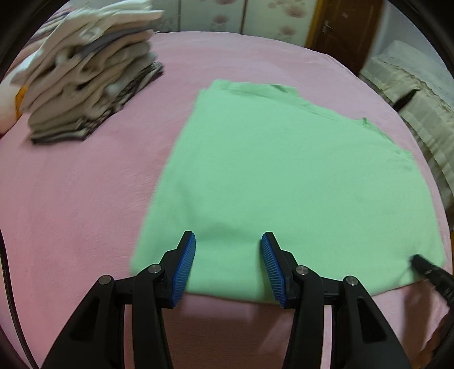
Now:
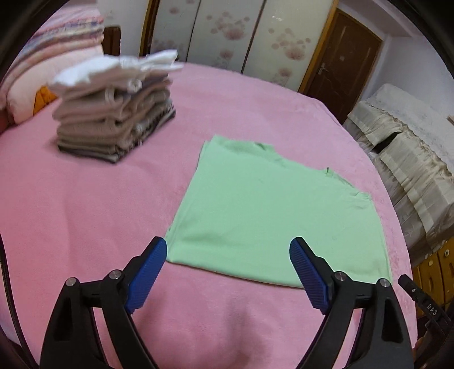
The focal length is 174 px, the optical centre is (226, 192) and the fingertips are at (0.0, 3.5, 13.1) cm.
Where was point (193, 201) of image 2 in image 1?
[184, 171]
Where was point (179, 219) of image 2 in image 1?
[160, 206]
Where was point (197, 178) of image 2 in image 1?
[189, 135]
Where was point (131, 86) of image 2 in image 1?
[85, 36]
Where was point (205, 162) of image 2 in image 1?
[201, 112]
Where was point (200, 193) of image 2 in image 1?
[195, 156]
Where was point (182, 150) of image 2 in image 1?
[170, 103]
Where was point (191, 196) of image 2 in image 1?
[179, 161]
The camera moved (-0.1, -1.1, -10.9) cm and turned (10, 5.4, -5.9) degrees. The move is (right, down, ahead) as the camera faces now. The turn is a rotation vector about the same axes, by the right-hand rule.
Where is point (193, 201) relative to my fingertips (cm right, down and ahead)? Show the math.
Same point in image 1: (184, 171)
Lens distortion: small
Corrected for the turn = (184, 171) rotated by (-10, -5.4, 5.9) degrees = (167, 196)
Parallax in x = 167 - 193 = -26 px
Pixels from centre = 167 - 226 = -59 px
Depth = (focal length * move right - pixels from centre * move ahead) / parallax = (174 * (-0.1) - (-59) * (-10.9)) / (-26) = (-17.4 - 643.1) / (-26) = -660.5 / (-26) = 25.4 cm
Right of the camera = (x - centre x) * depth / focal length = (193 - 226) * 25.4 / 174 = -4.8 cm
Down from the camera = (y - centre y) * depth / focal length = (201 - 192) * 25.4 / 174 = 1.3 cm
From the fingertips = (right, down, depth) - fingertips = (-4.8, 1.3, 25.4) - (0.0, 3.5, 13.1) = (-4.8, -2.2, 12.3) cm
Between the fingers? no
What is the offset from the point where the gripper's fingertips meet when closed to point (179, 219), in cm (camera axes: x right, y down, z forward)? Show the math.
Same point in image 1: (160, 206)
Lens distortion: small
Corrected for the turn = (160, 206) rotated by (-10, -5.4, 5.9) degrees = (136, 230)
Parallax in x = 136 - 179 = -43 px
Pixels from centre = 136 - 226 = -90 px
Depth = (focal length * move right - pixels from centre * move ahead) / parallax = (174 * (-0.1) - (-90) * (-10.9)) / (-43) = (-17.4 - 981) / (-43) = -998.4 / (-43) = 23.2 cm
Right of the camera ~ -6.4 cm
Down from the camera ~ 3.7 cm
From the fingertips = (right, down, depth) - fingertips = (-6.4, 3.7, 23.2) - (0.0, 3.5, 13.1) = (-6.4, 0.2, 10.1) cm
Between the fingers? no
